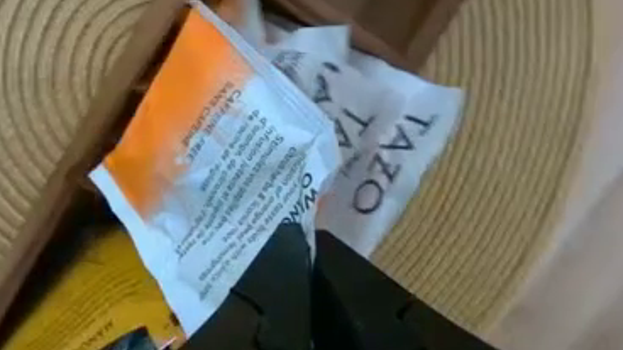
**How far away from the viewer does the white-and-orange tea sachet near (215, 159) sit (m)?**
0.131 m.

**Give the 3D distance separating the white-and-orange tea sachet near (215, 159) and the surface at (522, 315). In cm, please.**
21.0 cm.

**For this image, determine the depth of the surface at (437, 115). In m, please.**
0.158 m.

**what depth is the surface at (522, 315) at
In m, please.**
0.282 m.

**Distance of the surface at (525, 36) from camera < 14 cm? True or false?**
False.

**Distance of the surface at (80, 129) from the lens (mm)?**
192 mm.

